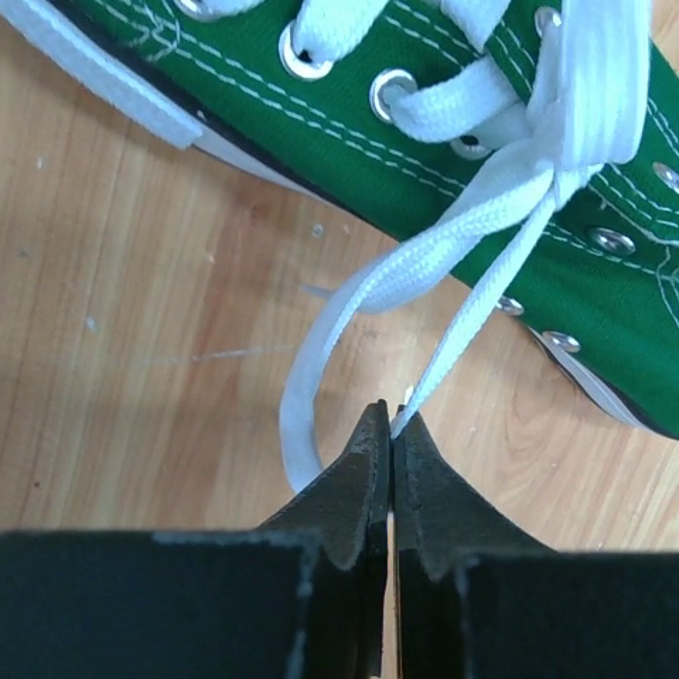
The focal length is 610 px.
Q: Lateral shift needed to align the end effector with the shoe (centimetres)? Round it.
A: Right 2 centimetres.
Q: Distance, please: fingertips to the white shoelace. [centimetres] Round it.
A: 8 centimetres.
Q: How far off is the shoe from whoever took this picture (centimetres)? Round it.
A: 10 centimetres.
